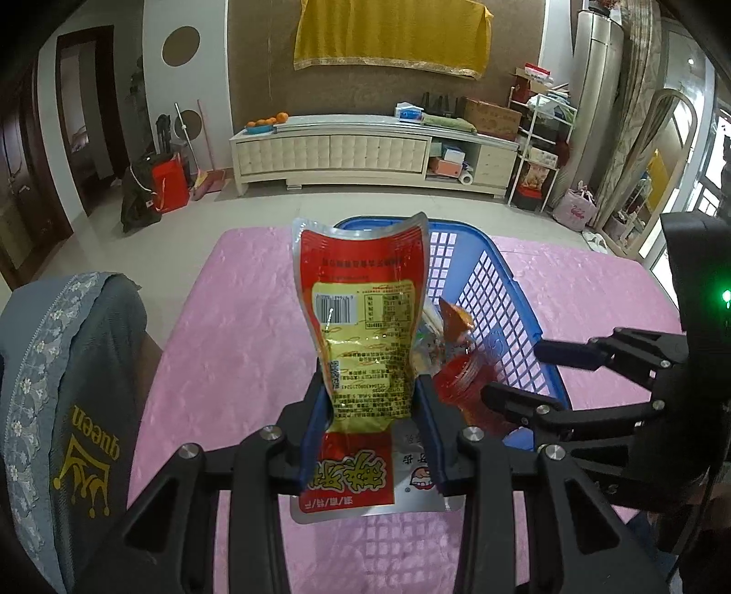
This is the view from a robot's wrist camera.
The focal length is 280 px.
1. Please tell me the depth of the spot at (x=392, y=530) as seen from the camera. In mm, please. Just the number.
194
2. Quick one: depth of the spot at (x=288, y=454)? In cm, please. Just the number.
7.4
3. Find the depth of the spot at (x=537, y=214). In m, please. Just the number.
1.538
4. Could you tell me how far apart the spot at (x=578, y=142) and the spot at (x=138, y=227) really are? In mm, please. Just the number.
2756
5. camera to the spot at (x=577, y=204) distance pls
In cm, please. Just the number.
134.9
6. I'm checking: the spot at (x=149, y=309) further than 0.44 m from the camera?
yep
